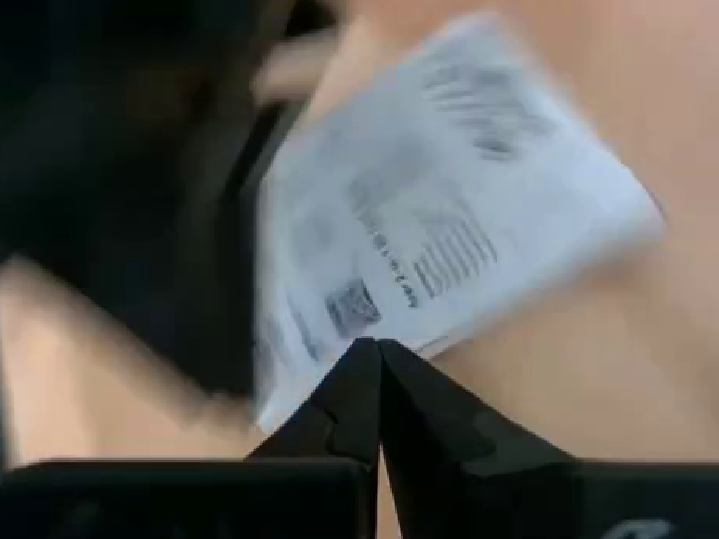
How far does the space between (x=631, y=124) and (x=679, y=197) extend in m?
0.02

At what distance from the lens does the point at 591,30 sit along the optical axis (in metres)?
0.15

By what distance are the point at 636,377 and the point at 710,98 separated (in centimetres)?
7.6

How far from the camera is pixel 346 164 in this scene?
0.18m

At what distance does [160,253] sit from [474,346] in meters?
0.09

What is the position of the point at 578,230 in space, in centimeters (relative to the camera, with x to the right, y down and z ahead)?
(5.9, -1.1, 13.9)

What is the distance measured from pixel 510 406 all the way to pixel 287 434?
0.08m

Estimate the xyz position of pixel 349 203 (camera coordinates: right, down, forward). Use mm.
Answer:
(-4, -22, 171)

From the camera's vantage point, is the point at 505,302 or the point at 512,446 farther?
the point at 505,302

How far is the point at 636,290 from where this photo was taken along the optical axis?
0.13 metres

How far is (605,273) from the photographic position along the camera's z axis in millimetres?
133

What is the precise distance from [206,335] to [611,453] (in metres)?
0.09

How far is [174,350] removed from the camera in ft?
0.33

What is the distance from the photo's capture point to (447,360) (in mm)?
143

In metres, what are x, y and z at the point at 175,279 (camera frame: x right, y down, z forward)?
(-0.035, 0.002, 0.094)

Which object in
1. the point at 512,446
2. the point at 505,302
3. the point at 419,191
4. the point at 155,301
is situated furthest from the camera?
the point at 419,191

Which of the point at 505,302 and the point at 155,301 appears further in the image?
the point at 505,302

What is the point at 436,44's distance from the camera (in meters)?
0.18

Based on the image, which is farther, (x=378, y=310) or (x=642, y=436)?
(x=378, y=310)

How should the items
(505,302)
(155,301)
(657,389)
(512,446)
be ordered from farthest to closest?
(505,302), (657,389), (155,301), (512,446)

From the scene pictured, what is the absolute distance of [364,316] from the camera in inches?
6.13

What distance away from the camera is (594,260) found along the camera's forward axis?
0.444 feet

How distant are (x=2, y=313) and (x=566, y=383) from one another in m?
0.25
